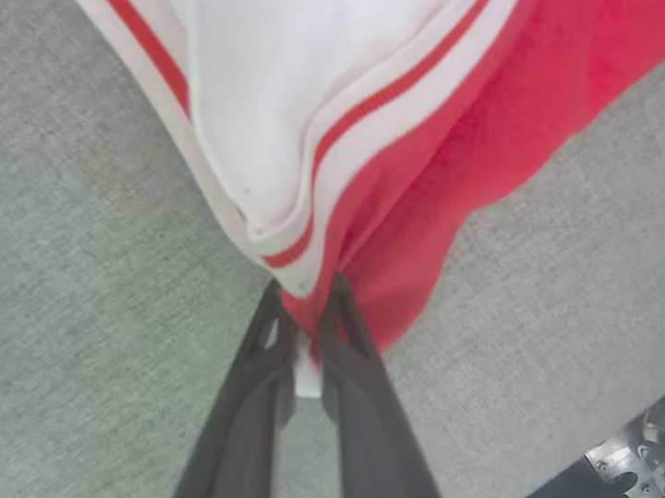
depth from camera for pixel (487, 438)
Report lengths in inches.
6.2
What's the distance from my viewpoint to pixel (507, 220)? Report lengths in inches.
5.1
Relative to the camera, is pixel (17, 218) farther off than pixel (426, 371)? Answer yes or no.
no
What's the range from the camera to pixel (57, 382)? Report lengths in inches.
4.7
